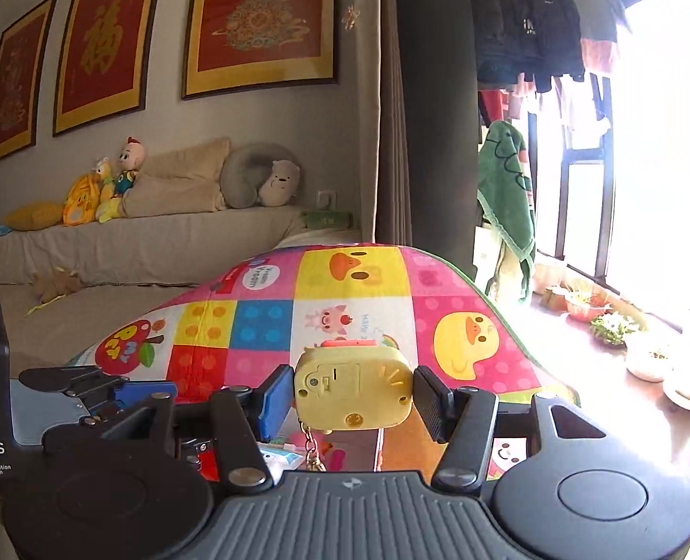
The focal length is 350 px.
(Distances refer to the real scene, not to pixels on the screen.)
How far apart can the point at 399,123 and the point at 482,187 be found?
2.242ft

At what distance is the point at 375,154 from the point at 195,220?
0.750 m

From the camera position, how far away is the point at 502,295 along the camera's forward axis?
1.486 meters

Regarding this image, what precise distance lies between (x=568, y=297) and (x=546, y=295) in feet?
0.653

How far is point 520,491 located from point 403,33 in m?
1.092

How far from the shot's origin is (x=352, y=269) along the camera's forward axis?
647 mm

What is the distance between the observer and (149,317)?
1.899ft

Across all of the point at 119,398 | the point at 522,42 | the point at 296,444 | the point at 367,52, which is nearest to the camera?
the point at 119,398

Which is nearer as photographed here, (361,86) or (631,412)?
(361,86)

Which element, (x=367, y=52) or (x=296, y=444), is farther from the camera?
(x=367, y=52)

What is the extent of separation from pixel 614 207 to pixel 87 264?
125.52 inches

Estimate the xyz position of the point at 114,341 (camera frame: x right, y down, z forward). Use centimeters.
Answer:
(-41.1, 10.8, 53.1)

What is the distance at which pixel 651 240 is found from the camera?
1625 millimetres

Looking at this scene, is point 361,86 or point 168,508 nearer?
point 168,508

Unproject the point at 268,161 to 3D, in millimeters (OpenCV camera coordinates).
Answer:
(-296, -459, 1312)

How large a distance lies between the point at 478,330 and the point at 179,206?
115.3 centimetres

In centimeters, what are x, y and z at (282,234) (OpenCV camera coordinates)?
(-21.8, -15.9, 122.2)

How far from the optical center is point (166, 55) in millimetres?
1245

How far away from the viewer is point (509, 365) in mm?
529

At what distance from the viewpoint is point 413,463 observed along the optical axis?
36.3 cm

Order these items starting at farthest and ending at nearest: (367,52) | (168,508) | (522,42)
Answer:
1. (522,42)
2. (367,52)
3. (168,508)

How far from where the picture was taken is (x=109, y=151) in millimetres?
1370

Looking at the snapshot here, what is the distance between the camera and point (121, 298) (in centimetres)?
110.6
